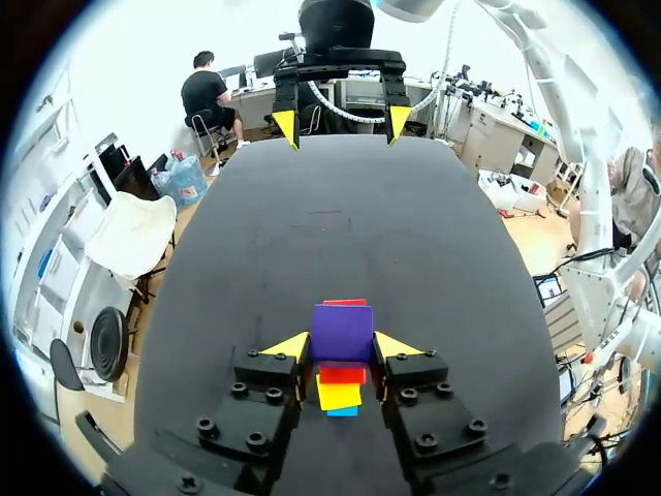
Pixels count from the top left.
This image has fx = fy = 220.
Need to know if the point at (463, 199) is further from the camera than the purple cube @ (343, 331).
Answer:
yes
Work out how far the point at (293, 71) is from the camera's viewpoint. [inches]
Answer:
6.3
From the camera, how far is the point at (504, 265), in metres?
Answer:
0.312
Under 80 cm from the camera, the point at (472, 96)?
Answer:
no
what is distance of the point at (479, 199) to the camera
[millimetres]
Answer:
419
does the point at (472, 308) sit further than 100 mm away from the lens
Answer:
yes
